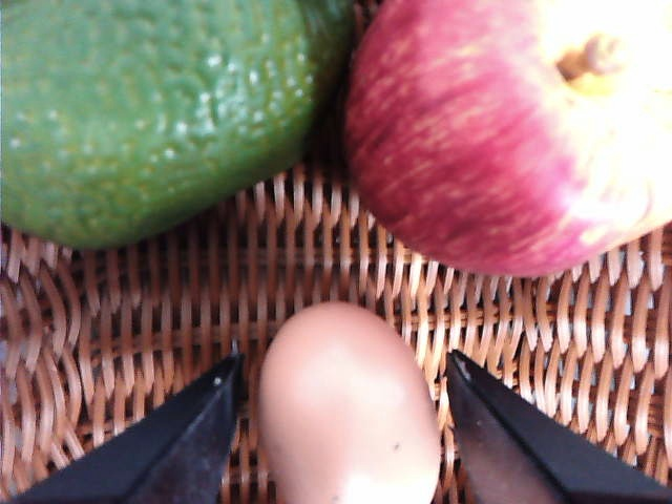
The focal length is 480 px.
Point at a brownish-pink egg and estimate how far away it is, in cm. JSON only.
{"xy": [348, 410], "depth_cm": 10.2}
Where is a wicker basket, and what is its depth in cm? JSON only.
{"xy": [314, 242], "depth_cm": 13.7}
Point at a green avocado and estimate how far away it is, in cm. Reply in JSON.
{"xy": [146, 104], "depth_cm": 7.5}
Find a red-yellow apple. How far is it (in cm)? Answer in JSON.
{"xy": [492, 135], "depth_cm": 7.0}
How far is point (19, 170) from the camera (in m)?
0.076
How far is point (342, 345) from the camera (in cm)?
10.7
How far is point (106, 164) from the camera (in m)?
0.078
